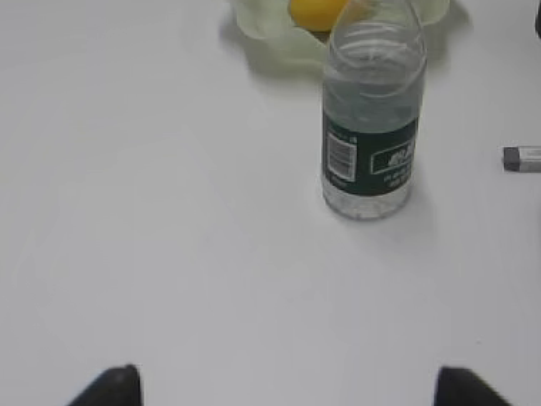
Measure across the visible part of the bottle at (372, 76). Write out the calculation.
Actual size ≈ 5.4 cm
Opposite edges: (324, 70), (423, 83)
Size in pixels = √((423 − 324)² + (83 − 70)²) = 100 px
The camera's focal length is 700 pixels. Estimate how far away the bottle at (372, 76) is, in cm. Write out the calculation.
Distance = focal length × actual size ÷ size in pixels = 700 × 5.4 ÷ 100 = 37.8 cm
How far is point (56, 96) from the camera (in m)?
0.561
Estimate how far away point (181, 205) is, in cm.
47.5
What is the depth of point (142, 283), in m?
0.433
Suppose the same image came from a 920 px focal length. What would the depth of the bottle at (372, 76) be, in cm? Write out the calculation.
Distance = focal length × actual size ÷ size in pixels = 920 × 5.4 ÷ 100 = 49.7 cm
